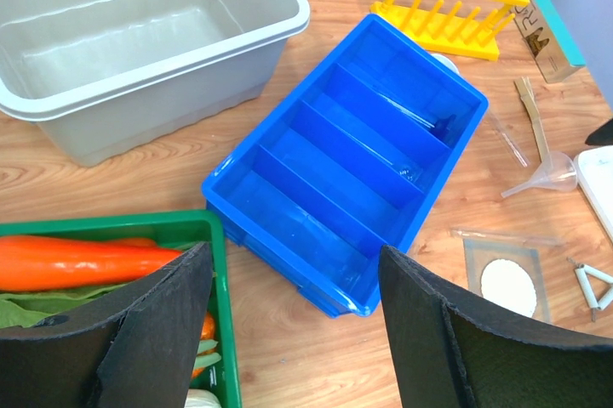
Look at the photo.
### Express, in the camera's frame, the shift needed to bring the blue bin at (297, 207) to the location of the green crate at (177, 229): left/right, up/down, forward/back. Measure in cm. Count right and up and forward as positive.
(-11.8, -2.1, -8.1)

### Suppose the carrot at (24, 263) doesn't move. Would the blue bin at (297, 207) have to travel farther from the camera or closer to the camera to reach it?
closer

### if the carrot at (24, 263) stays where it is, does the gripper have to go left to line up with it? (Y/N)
Y.

